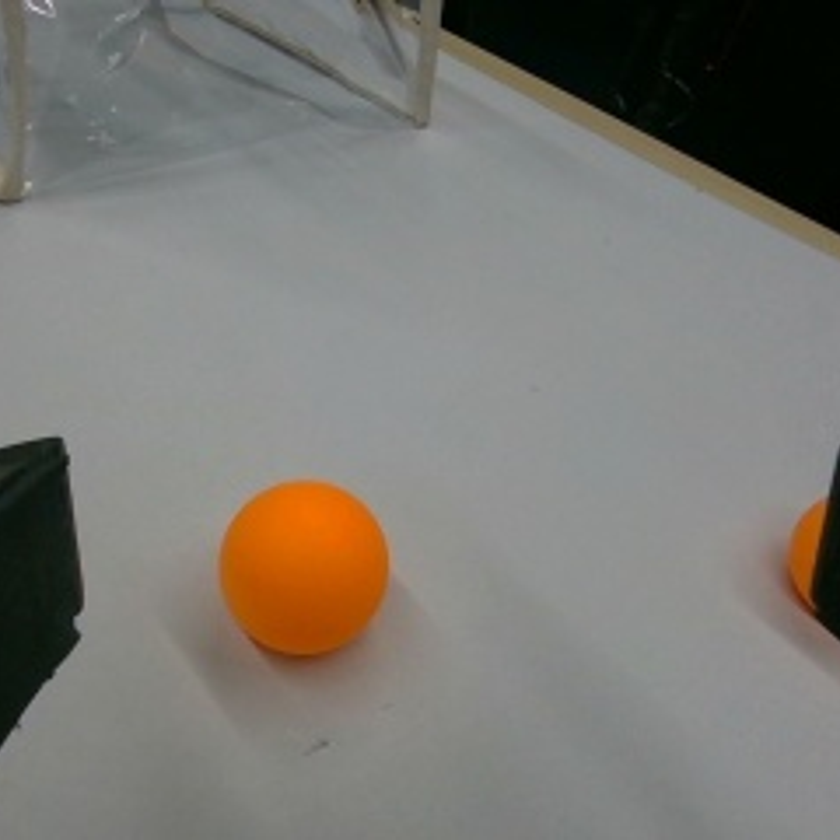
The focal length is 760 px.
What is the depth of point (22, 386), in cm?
23.2
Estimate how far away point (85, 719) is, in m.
0.163
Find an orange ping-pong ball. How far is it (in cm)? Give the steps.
Pixel: (306, 568)
Opposite edges: (304, 481), (304, 652)
Size in the image = 652 − 481 = 171 px
True size ≈ 3.8 cm
Depth = focal length × true size ÷ size in the image = 760 × 3.8 ÷ 171 = 16.9 cm
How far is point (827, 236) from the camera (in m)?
0.474
